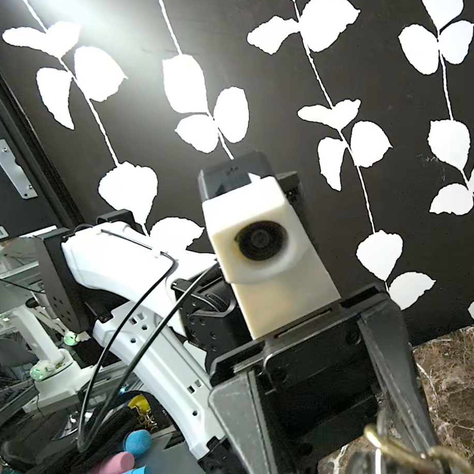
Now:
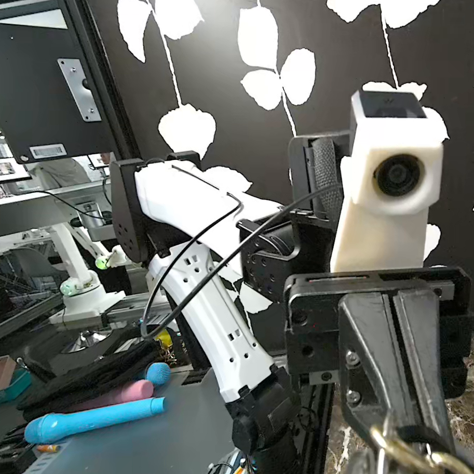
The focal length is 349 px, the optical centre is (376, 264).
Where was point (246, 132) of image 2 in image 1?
[188, 179]
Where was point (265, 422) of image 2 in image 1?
[240, 471]
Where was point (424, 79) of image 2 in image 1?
[357, 95]
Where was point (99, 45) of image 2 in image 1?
[24, 120]
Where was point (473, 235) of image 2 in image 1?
[435, 236]
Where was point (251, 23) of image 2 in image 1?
[175, 72]
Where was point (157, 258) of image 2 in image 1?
[99, 324]
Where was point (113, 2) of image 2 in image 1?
[32, 76]
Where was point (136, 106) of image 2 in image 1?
[72, 173]
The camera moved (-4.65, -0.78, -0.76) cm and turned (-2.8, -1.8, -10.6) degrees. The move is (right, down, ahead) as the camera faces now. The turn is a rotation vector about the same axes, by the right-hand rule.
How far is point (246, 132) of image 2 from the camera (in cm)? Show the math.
Match in image 1: (188, 179)
Lens distortion: small, but non-square pixels can throw off triangulation
Estimated depth ≈ 65.6 cm
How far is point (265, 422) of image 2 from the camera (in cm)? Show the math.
Match in image 1: (240, 471)
Lens distortion: small, but non-square pixels can throw off triangulation
Estimated depth ≈ 45.5 cm
